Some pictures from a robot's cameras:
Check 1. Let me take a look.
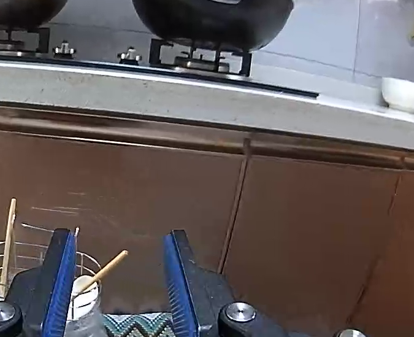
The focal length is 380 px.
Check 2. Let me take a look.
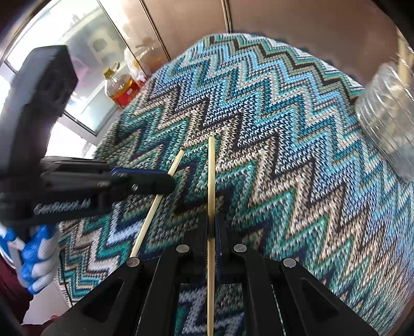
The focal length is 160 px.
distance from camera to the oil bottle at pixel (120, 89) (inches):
22.7
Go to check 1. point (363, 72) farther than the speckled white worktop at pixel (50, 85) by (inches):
29.5
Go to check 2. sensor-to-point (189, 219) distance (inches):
5.2
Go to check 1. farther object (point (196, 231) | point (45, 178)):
point (196, 231)
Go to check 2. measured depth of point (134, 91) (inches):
25.1
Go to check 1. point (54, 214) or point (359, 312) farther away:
point (359, 312)
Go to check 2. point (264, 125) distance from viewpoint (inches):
5.6
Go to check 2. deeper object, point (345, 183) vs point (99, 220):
point (99, 220)
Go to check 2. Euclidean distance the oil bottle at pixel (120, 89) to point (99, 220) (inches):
27.1
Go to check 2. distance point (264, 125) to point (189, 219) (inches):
4.4
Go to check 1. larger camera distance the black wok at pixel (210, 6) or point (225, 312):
black wok at pixel (210, 6)
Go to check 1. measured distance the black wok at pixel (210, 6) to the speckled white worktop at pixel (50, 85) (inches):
11.9
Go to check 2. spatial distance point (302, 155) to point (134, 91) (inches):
31.0
